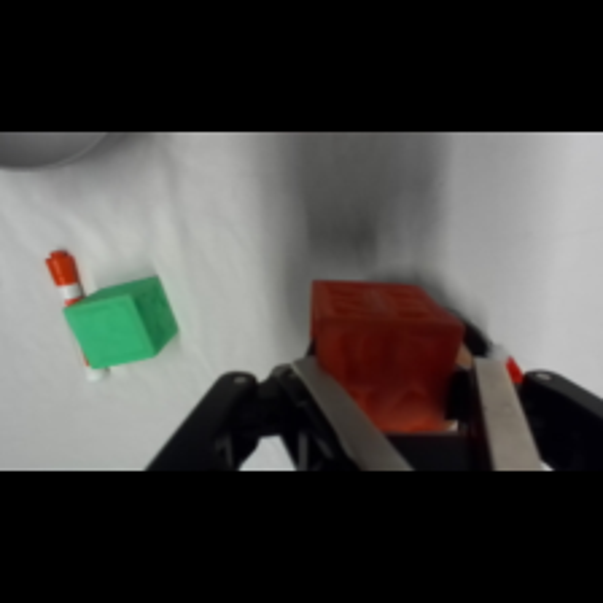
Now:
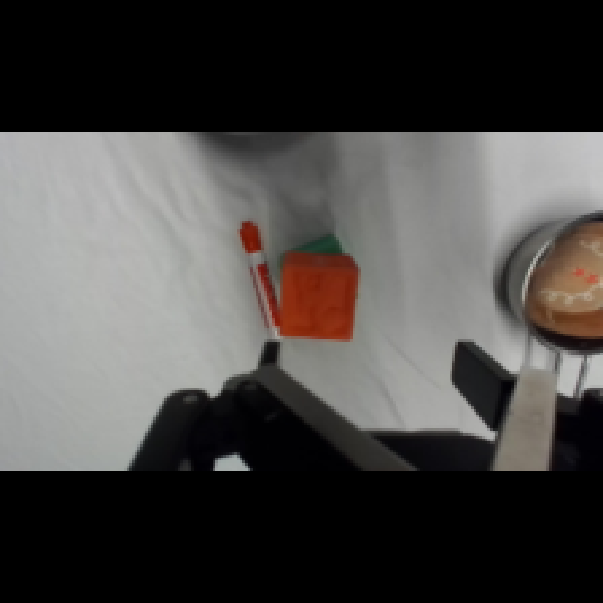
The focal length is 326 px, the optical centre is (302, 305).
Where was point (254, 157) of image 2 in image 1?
[68, 181]
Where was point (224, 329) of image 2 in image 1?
[42, 358]
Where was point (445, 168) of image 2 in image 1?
[284, 225]
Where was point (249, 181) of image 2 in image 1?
[63, 206]
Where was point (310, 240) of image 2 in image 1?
[135, 280]
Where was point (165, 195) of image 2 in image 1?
out of view
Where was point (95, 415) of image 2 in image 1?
out of view
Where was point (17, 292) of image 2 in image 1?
out of view
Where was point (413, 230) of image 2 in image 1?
[248, 285]
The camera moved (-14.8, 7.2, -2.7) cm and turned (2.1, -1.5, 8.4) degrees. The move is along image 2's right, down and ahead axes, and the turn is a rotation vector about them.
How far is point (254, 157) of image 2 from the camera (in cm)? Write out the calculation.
In image 1: (68, 181)
Lens distortion: small
Corrected for the turn = (68, 181) rotated by (-2.1, 1.5, -8.4) degrees = (69, 230)
Shift in x = 69 - 254 = -185 px
Pixels from centre = 69 - 302 = -233 px
Depth = (focal length * move right - pixels from centre * move ahead) / shift = (326 * (-14.8) - (-233) * (-2.7)) / (-185) = (-4824.8 - 629.1) / (-185) = -5453.9 / (-185) = 29.5 cm
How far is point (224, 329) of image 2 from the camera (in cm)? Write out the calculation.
In image 1: (42, 358)
Lens distortion: small
Corrected for the turn = (42, 358) rotated by (-2.1, 1.5, -8.4) degrees = (65, 406)
Shift in x = 65 - 224 = -159 px
Pixels from centre = 65 - 302 = -237 px
Depth = (focal length * move right - pixels from centre * move ahead) / shift = (326 * (-14.8) - (-237) * (-2.7)) / (-159) = (-4824.8 - 639.9) / (-159) = -5464.7 / (-159) = 34.4 cm
